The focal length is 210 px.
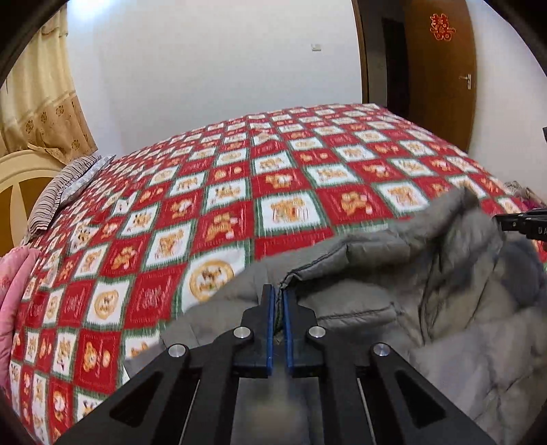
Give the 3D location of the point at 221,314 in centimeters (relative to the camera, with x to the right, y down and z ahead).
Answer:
(-4.5, 6.5, 15.9)

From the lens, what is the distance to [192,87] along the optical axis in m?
1.32

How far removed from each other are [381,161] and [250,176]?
279mm

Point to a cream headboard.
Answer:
(20, 185)

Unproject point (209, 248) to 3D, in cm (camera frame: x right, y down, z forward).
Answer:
(-8.6, 1.8, 26.3)

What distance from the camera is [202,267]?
241 mm

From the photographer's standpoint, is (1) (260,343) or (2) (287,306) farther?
(2) (287,306)

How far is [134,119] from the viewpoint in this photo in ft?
4.48

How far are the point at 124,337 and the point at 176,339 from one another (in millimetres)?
120

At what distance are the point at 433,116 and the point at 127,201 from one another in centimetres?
256.8

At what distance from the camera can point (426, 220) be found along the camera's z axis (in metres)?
0.15

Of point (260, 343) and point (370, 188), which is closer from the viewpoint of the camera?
point (260, 343)

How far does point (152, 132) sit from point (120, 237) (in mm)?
1688

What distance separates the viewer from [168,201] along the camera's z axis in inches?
15.43

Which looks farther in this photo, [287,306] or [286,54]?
[286,54]

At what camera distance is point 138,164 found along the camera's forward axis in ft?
2.28

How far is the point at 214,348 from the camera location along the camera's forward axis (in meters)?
0.06

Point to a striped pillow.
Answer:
(53, 192)

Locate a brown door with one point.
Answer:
(441, 68)

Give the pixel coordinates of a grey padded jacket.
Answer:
(427, 291)

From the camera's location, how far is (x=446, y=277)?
0.449 feet
